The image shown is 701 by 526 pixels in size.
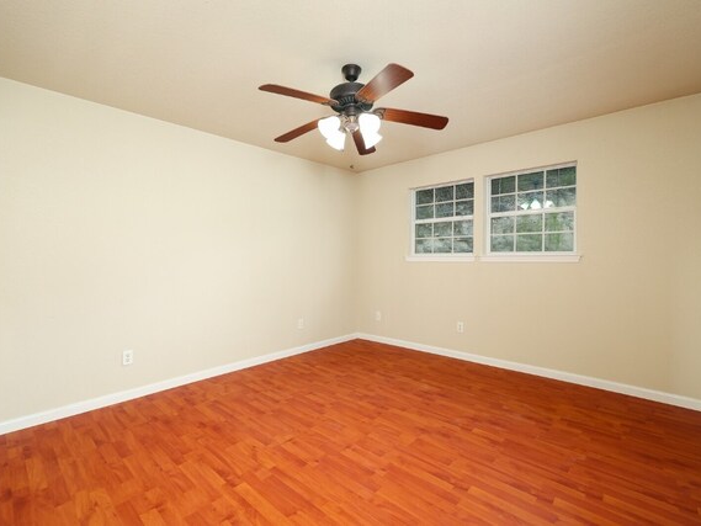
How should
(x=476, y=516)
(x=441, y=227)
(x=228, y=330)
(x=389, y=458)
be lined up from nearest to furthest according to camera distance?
1. (x=476, y=516)
2. (x=389, y=458)
3. (x=228, y=330)
4. (x=441, y=227)

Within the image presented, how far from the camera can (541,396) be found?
2.98 m

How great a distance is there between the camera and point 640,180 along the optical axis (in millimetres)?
2920

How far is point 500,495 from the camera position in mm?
1746

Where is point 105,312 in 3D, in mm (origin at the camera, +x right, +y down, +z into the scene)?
(-2060, 414, 2946)

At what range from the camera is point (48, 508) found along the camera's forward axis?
173cm

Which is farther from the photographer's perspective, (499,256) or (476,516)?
(499,256)

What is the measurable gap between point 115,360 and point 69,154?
1715 mm

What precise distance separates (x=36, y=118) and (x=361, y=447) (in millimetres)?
3335

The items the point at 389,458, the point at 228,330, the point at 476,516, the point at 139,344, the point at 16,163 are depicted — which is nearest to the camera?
the point at 476,516

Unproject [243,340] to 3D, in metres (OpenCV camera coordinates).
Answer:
(-1.20, 0.87, 3.90)

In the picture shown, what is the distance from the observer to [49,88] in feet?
8.67

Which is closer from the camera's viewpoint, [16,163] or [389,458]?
[389,458]

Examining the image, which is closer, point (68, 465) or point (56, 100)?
point (68, 465)

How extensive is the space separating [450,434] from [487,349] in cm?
175

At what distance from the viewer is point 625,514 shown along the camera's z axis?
5.22ft

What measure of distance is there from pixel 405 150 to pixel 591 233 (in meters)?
2.18

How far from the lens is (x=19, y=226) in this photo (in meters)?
2.57

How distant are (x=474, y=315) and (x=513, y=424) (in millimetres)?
1622

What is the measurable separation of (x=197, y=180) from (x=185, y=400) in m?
2.09

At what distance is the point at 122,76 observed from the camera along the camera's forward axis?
2496 mm

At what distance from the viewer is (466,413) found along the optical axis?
268 centimetres

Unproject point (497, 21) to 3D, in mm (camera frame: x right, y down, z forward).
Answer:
(807, -1326, 1860)
